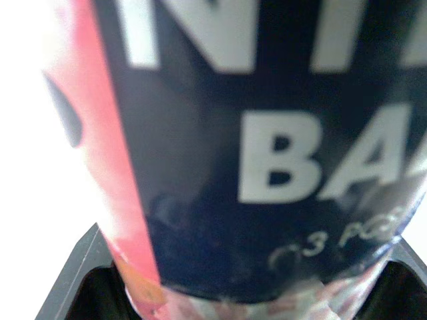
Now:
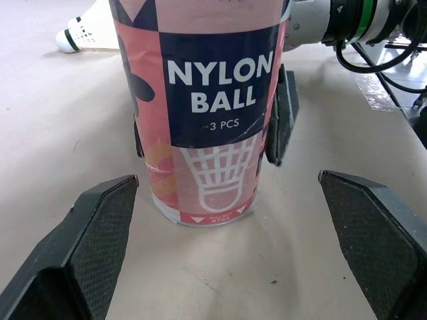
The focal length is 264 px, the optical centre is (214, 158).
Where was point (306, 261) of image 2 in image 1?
out of view
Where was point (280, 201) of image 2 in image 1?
out of view
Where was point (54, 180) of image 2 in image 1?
out of view
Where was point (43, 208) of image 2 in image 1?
out of view
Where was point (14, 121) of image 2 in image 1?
out of view
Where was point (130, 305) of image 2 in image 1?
out of view
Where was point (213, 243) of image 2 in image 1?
out of view
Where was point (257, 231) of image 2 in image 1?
out of view
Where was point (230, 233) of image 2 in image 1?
out of view
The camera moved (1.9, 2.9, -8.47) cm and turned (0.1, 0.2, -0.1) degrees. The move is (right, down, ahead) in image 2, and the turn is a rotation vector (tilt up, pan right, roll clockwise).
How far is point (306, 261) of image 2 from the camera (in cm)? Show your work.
In image 1: out of view, so can't triangulate
Depth: about 11.9 cm
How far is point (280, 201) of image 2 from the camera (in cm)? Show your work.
In image 1: out of view, so can't triangulate
Depth: about 14.6 cm
